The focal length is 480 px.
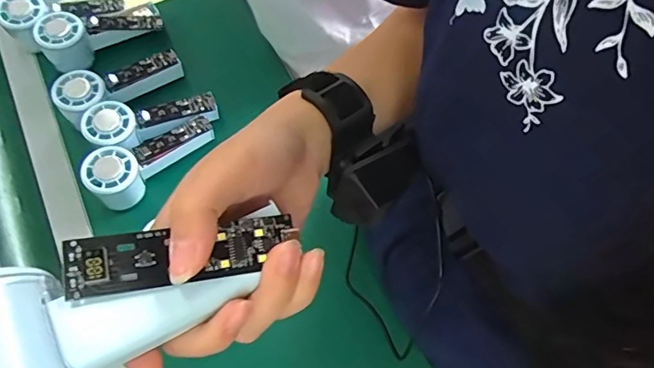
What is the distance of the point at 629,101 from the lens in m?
0.166

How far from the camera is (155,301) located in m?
0.189

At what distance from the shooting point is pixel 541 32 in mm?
180

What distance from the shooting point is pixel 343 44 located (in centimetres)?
53.6

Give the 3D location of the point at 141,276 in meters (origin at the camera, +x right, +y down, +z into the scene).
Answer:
(-0.073, 0.036, 0.189)

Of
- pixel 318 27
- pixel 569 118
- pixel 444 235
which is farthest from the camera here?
pixel 318 27

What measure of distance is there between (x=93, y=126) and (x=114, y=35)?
0.153 m

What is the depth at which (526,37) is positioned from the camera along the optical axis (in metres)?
0.185

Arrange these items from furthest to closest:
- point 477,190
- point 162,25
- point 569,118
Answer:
point 162,25 → point 477,190 → point 569,118

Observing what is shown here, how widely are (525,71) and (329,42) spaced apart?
36.6 cm

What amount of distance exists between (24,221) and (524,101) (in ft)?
1.866

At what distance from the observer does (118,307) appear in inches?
7.28

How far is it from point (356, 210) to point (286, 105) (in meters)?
0.069

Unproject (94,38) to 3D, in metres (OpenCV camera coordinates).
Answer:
(-0.289, -0.181, 0.601)

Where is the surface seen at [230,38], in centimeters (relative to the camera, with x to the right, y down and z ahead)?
(-13.3, -19.9, 66.3)

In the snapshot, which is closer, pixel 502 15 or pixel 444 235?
pixel 502 15

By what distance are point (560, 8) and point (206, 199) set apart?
0.488ft

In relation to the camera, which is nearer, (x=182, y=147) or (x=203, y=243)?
(x=203, y=243)

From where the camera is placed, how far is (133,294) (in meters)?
0.187

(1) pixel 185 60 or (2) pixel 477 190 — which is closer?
(2) pixel 477 190

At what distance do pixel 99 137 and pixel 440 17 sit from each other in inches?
16.71

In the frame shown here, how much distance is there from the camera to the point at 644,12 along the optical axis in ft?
0.518

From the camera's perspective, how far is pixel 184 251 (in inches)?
7.26
